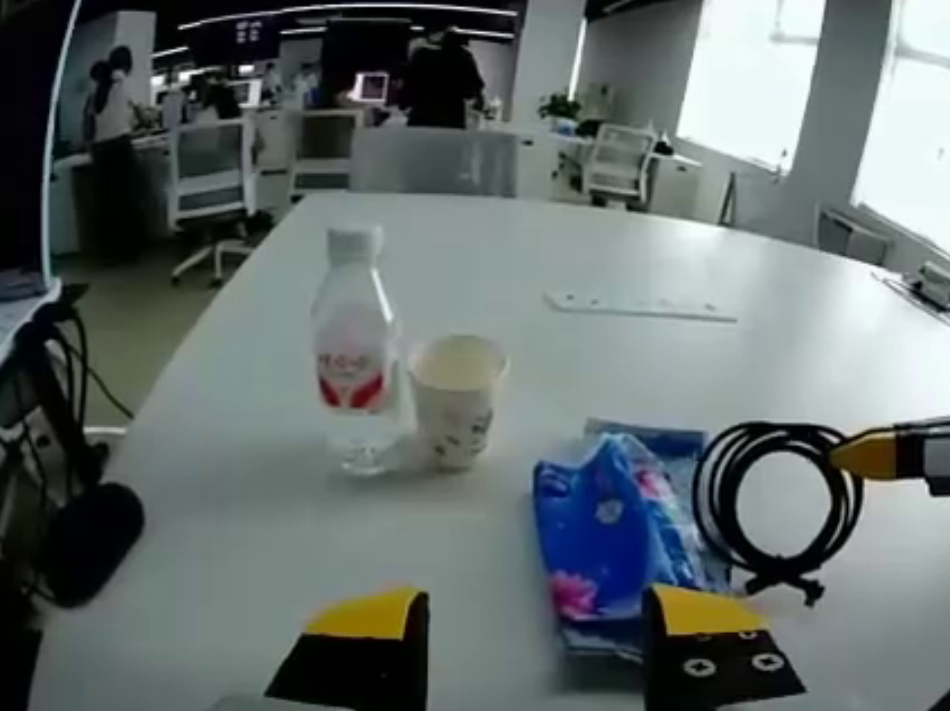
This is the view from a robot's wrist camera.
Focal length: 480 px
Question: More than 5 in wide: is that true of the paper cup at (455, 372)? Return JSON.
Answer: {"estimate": false}

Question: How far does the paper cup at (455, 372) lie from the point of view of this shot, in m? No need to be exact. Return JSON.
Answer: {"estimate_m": 0.33}

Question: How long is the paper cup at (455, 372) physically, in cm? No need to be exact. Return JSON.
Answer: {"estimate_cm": 9}

